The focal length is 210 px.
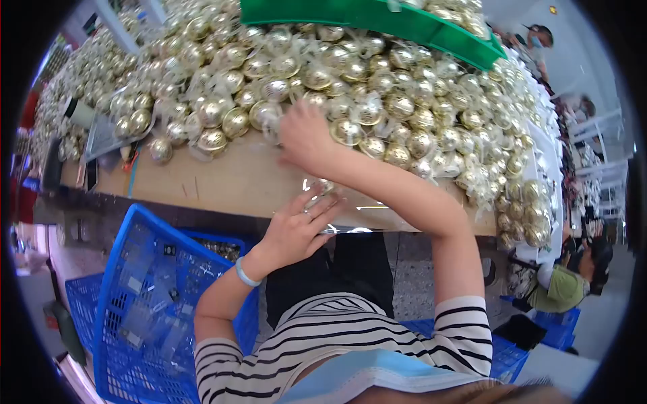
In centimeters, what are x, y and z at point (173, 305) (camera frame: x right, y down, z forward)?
(-64.6, 43.0, 61.6)

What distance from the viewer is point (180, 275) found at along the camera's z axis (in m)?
0.703

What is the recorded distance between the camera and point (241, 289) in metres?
0.324

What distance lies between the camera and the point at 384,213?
0.408 m

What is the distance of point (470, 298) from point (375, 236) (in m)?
0.412

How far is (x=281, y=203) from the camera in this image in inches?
15.83

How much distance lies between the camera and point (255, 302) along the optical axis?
0.356 meters

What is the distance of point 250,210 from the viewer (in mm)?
383

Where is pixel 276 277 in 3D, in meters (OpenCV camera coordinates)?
(-0.168, 0.244, 0.644)

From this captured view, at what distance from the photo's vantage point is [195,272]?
0.795m

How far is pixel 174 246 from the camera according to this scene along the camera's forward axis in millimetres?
674

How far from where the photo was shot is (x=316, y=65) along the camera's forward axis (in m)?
0.314

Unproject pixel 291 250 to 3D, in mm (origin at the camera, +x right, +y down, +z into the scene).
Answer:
(-55, 74, 320)

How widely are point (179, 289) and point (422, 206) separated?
948 mm

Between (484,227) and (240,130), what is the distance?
0.641 m

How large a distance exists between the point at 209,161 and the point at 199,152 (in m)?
0.032
